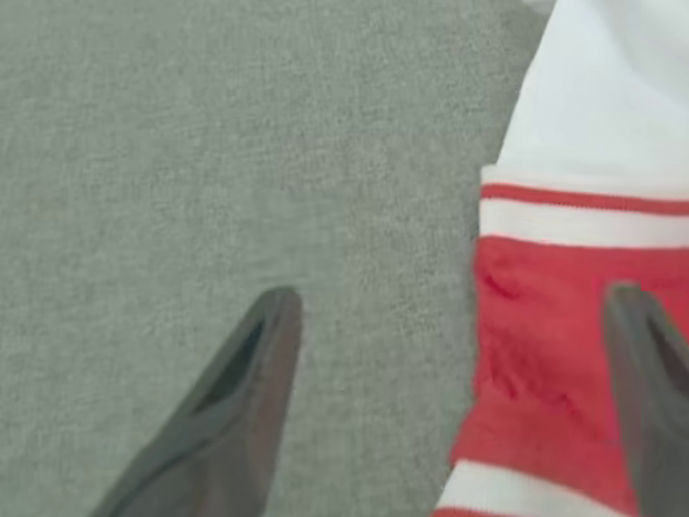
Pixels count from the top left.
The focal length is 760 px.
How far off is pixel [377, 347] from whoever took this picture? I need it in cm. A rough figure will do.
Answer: Looks like 18 centimetres.
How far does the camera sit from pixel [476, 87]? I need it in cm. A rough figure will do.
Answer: It's 22 centimetres away.
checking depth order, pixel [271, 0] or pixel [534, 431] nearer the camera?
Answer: Pixel [534, 431] is in front.
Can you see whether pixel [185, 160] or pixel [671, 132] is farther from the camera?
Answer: The farther one is pixel [185, 160].
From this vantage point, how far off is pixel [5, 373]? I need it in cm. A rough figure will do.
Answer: Pixel [5, 373] sits about 19 centimetres away.
